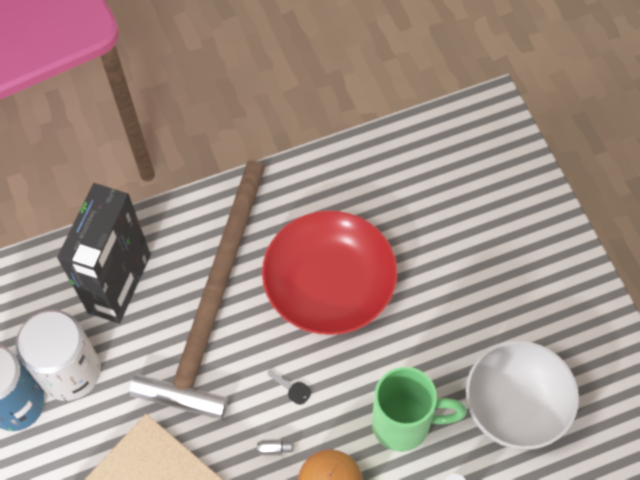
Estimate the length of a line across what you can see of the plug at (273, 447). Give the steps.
Real size ≈ 4.1 cm
Edge pixels: (257, 447), (293, 447)
Size in the image = 293 - 257 = 36 px
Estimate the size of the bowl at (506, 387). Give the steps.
Real size ≈ 12.5 cm
Edge pixels: (471, 370), (572, 420)
Size in the image = sqrt((572 - 471)^2 + (420 - 370)^2) = 113 px
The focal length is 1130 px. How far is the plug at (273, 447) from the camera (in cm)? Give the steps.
Depth = focal length * real size / size in the image = 1130 * 4.1 / 36 = 128.7 cm
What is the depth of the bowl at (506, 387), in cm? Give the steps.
Depth = focal length * real size / size in the image = 1130 * 12.5 / 113 = 125.0 cm
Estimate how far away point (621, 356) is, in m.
1.34
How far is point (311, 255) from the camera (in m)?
1.40
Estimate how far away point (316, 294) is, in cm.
137.3
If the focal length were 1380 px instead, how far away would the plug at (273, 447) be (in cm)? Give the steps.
Depth = focal length * real size / size in the image = 1380 * 4.1 / 36 = 157.2 cm
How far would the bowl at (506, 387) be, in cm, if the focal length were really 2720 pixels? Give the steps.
Depth = focal length * real size / size in the image = 2720 * 12.5 / 113 = 300.9 cm
